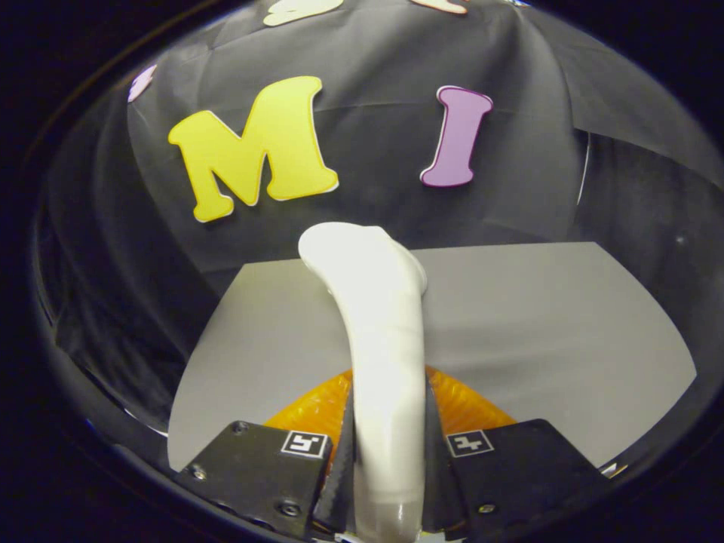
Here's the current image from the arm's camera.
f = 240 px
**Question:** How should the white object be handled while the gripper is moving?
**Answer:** Keep a steady, gentle grip on it so it doesn't slip or twist.

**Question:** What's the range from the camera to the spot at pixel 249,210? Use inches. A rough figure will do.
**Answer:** about 20 in

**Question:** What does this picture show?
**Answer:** It shows a gripper holding a long, pale object over a grey surface, with coloured letters on a dark backdrop.

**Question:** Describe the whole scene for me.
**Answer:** A gripper with black and orange fingers is holding a smooth white object upright in front of a grey surface. Behind it hangs dark cloth with colourful cut-out letters on it, including a yellow M and a purple I. The wide-angle view has dark, curved edges.

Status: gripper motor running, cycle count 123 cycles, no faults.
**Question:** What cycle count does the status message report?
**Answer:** 123 cycles

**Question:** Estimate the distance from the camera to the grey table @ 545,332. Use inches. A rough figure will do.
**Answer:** about 6 in

